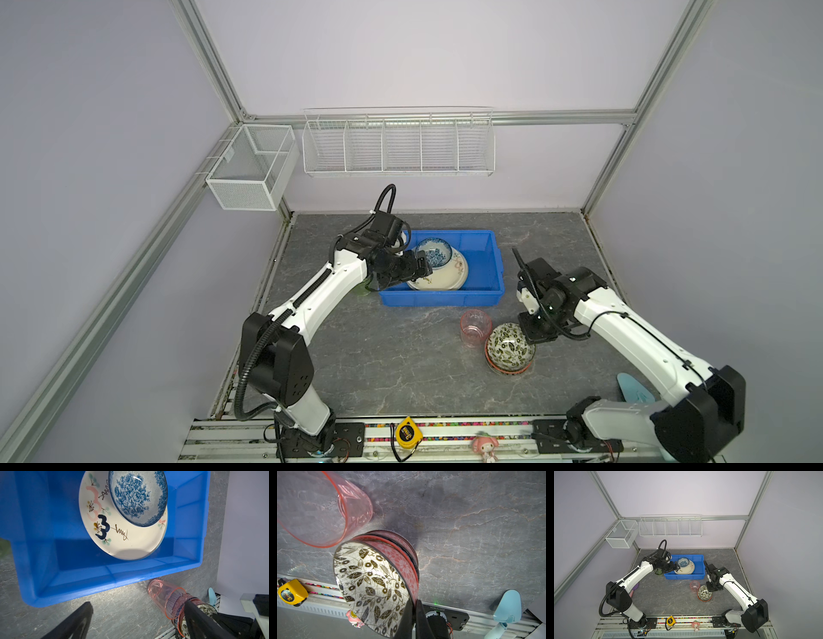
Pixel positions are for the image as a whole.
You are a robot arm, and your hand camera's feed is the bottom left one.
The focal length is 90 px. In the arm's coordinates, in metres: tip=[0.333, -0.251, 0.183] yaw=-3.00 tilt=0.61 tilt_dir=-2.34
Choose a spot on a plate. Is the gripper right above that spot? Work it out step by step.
Plate: pixel (131, 543)
Spot straight below the gripper: (114, 582)
Offset right in the picture: about 0.058 m
Offset up in the picture: about 0.058 m
Picture right, in the arm's axes = (cos(yaw), sin(yaw)) = (cos(-3.00), sin(-3.00)) = (-0.990, -0.141)
Picture up, in the arm's axes = (-sin(yaw), cos(yaw)) = (0.141, -0.990)
Move = offset right * picture right + offset up * picture up = 0.058 * (-0.990, -0.141) + 0.058 * (0.141, -0.990) = (-0.049, -0.066) m
Target = tip + move = (0.333, -0.251) + (-0.049, -0.066) = (0.284, -0.317) m
Length of the move = sqrt((-0.049)^2 + (-0.066)^2) = 0.082 m
Lined up (within 0.02 m)? 0.082 >= 0.02, so no
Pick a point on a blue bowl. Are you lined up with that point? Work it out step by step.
Blue bowl: pixel (137, 498)
Spot straight below the gripper: (114, 582)
Offset right in the picture: about 0.066 m
Offset up in the picture: about 0.151 m
Picture right, in the arm's axes = (cos(yaw), sin(yaw)) = (cos(-3.00), sin(-3.00)) = (-0.990, -0.141)
Picture up, in the arm's axes = (-sin(yaw), cos(yaw)) = (0.141, -0.990)
Move = offset right * picture right + offset up * picture up = 0.066 * (-0.990, -0.141) + 0.151 * (0.141, -0.990) = (-0.044, -0.159) m
Target = tip + move = (0.333, -0.251) + (-0.044, -0.159) = (0.289, -0.410) m
Length of the move = sqrt((-0.044)^2 + (-0.159)^2) = 0.165 m
Lined up (within 0.02 m)? 0.165 >= 0.02, so no
